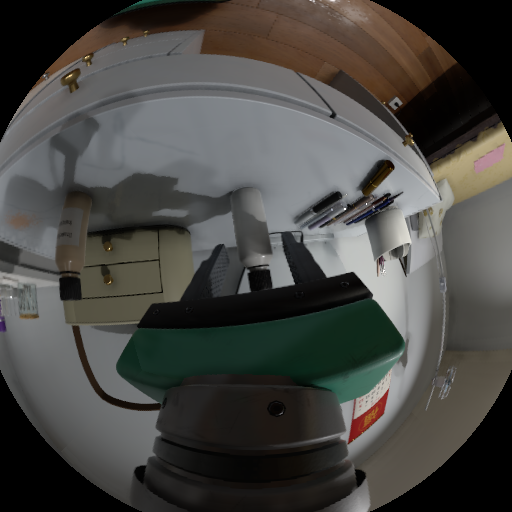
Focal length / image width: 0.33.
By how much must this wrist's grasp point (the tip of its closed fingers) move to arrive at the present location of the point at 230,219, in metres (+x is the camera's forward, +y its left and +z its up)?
(0.073, 0.038, 0.048)

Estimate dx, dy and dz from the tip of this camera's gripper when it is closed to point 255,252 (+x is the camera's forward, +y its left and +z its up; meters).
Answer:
(-0.025, -0.001, -0.006)

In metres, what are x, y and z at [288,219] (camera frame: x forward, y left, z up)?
(0.303, -0.060, 0.067)

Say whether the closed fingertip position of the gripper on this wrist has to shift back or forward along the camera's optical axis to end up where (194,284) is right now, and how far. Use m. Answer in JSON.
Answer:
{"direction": "back", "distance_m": 0.072}

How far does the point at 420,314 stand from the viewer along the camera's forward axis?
748mm

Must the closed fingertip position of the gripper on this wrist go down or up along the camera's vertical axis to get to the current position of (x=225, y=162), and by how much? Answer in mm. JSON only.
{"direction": "up", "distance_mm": 72}

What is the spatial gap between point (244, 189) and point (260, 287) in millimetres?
104

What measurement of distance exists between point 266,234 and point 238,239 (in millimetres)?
29

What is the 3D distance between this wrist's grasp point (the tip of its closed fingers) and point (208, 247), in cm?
24.5

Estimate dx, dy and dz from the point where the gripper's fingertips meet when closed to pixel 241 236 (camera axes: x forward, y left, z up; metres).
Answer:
(-0.018, 0.013, 0.010)

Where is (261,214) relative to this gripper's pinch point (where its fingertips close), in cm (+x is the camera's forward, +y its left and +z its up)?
(-1.3, -0.8, 3.4)

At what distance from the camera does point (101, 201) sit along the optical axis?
12.0 centimetres

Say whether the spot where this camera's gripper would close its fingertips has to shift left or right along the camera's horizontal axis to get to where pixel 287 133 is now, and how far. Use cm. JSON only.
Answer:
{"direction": "right", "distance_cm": 2.6}

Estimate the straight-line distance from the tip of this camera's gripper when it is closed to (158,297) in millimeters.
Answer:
145

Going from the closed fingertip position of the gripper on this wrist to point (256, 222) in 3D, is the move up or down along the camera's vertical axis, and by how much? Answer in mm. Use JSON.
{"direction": "up", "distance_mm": 24}

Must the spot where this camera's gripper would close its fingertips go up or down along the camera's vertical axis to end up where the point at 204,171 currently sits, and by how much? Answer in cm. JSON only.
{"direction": "up", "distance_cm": 6.7}

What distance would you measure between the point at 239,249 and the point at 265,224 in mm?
38

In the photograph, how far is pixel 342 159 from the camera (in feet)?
0.453

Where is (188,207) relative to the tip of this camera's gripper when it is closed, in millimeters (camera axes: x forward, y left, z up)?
(7, 82, 51)

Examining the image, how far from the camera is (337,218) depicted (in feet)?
1.011
